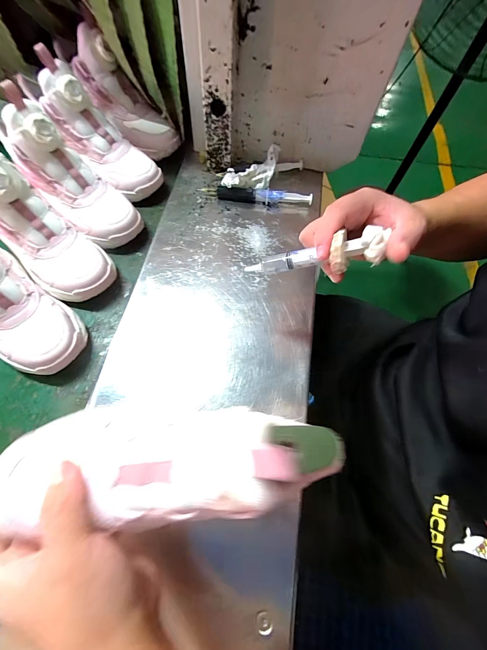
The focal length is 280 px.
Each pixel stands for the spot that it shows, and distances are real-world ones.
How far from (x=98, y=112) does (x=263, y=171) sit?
0.259m

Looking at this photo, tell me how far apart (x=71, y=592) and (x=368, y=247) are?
293 millimetres

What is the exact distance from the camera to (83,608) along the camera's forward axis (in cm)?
14.0

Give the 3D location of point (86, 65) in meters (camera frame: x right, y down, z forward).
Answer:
(-0.245, -0.403, 0.442)

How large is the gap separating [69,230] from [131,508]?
0.347 meters

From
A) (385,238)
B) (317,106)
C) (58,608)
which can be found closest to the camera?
(58,608)

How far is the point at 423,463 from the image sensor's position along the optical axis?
26.3 cm

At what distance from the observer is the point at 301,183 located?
48.4 cm

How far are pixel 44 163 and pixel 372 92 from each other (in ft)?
1.453

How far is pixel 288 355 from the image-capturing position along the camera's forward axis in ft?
1.115

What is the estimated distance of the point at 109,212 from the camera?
15.94 inches

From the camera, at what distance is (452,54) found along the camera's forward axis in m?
0.933

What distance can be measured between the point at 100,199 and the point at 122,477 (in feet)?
1.245

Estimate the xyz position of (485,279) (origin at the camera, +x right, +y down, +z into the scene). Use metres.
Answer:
(0.224, -0.042, 0.263)

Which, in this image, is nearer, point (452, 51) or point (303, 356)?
point (303, 356)

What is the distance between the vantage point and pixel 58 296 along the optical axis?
0.379 metres

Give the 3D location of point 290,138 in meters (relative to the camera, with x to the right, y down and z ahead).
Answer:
(0.074, -0.292, 0.447)

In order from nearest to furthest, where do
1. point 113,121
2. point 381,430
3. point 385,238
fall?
1. point 385,238
2. point 381,430
3. point 113,121

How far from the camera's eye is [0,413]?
1.066 feet

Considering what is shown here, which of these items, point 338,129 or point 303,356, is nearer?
point 303,356

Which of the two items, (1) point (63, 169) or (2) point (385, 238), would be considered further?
(1) point (63, 169)

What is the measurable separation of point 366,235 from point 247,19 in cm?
32.1

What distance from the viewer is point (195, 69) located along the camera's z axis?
387mm
